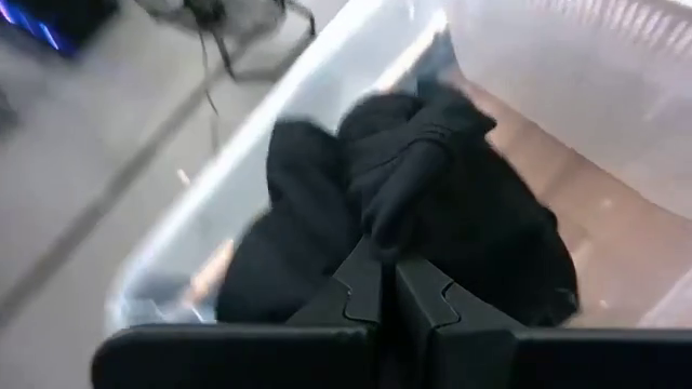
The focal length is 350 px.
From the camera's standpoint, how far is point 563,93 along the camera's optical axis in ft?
0.670

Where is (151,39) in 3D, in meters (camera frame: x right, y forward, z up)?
(-1.077, 1.900, 0.868)

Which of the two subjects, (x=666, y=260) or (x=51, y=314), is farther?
(x=51, y=314)

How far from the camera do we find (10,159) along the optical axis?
80.20 inches

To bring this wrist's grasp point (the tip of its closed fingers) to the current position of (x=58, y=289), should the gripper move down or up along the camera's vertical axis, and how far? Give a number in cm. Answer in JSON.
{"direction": "down", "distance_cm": 40.4}

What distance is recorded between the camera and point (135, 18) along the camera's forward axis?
2014 mm

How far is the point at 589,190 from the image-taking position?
0.833ft

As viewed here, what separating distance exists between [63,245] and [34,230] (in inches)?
10.80

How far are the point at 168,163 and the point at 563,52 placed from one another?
66.47 inches

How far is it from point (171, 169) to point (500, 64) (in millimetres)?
1603

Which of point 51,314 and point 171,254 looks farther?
point 51,314

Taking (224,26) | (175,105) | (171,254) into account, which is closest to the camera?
(171,254)

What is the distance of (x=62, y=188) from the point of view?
1.801 metres

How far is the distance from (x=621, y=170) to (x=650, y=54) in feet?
0.404

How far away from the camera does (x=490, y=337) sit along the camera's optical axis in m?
0.041

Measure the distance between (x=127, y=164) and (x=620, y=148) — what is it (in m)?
1.923

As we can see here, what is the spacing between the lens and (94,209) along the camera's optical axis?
1.668 meters

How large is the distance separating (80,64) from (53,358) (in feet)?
5.397

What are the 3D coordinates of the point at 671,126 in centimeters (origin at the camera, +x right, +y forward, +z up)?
(15.0, 16.0, 3.3)

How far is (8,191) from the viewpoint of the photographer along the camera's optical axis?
76.82 inches

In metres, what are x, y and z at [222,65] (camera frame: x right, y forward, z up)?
(-0.592, 1.635, 0.621)

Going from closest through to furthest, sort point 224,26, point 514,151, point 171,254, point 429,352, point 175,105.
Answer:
1. point 429,352
2. point 171,254
3. point 514,151
4. point 224,26
5. point 175,105

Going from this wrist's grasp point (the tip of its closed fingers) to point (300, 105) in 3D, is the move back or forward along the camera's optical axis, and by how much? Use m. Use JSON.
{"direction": "forward", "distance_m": 0.085}

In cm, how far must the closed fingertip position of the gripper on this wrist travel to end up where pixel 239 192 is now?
11.7

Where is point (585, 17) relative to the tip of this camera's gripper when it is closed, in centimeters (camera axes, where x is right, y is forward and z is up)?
(8.9, 3.6, 9.4)

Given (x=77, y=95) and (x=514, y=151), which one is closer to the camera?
(x=514, y=151)

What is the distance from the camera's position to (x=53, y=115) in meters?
2.027
